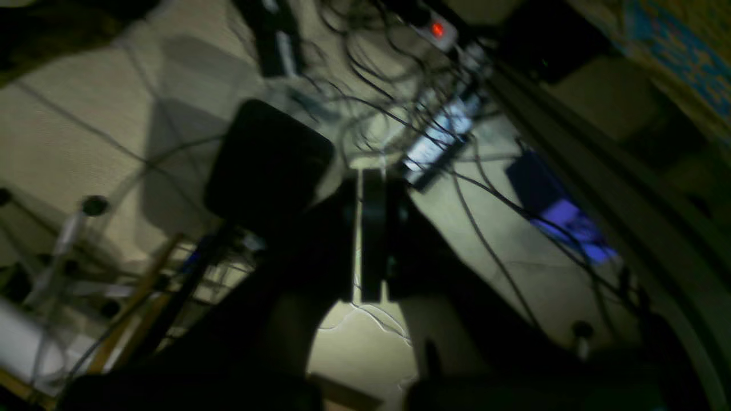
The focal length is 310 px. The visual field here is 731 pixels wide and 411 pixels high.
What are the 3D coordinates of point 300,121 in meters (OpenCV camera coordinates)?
(-0.182, -0.223, 0.791)

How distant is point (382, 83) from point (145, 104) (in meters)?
0.641

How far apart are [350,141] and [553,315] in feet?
2.719

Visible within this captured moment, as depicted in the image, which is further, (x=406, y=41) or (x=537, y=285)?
(x=537, y=285)

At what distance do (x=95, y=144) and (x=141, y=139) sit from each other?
160 millimetres

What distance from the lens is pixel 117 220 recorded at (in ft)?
3.481

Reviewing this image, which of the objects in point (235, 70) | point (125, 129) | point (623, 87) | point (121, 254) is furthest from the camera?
point (121, 254)

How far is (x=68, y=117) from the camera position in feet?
2.856

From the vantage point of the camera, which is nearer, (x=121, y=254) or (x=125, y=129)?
(x=125, y=129)

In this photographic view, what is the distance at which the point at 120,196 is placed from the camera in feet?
3.286

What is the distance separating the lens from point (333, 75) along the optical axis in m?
0.717

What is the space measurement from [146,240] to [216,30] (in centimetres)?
78.6

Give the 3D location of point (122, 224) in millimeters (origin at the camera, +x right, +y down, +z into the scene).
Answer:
(-866, 56, 1071)

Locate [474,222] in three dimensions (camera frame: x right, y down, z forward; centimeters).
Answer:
(28.4, 3.9, 84.8)

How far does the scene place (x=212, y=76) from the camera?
0.763m

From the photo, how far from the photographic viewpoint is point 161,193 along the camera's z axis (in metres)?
0.973

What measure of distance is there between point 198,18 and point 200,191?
47.3 centimetres

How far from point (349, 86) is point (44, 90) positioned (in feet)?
2.821

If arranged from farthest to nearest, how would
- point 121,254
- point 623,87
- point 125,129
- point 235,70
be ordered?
point 121,254
point 125,129
point 235,70
point 623,87

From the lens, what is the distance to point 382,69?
2.282 feet

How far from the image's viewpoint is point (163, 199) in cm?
98.6

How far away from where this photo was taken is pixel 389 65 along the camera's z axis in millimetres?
689

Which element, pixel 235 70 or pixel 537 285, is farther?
pixel 537 285
